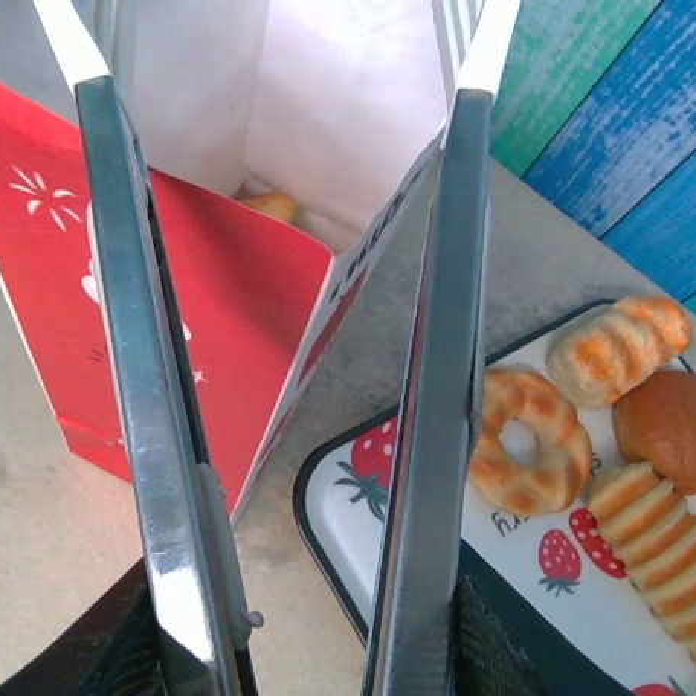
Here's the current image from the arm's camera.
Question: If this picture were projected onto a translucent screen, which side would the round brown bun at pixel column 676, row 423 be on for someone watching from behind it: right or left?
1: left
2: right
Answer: 1: left

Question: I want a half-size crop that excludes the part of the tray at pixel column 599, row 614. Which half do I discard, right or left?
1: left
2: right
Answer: 2: right

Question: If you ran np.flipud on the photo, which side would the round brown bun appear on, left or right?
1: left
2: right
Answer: 2: right

